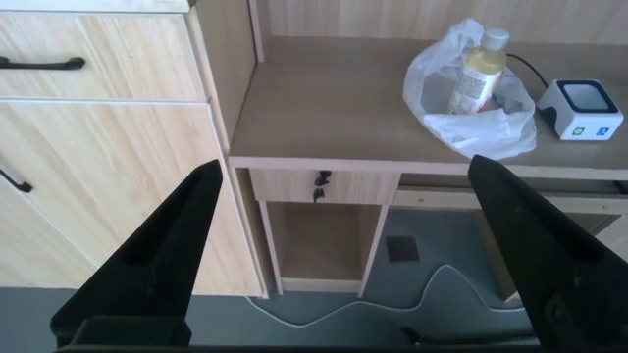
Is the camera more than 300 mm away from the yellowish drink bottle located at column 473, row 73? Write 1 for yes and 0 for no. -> 1
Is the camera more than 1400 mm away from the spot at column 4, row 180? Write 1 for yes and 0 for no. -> 0
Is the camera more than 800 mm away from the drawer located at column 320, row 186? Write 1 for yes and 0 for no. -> 0
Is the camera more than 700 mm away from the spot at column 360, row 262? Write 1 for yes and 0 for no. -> 1
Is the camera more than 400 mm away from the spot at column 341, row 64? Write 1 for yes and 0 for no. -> 1
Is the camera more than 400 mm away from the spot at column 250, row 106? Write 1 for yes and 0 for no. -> 1
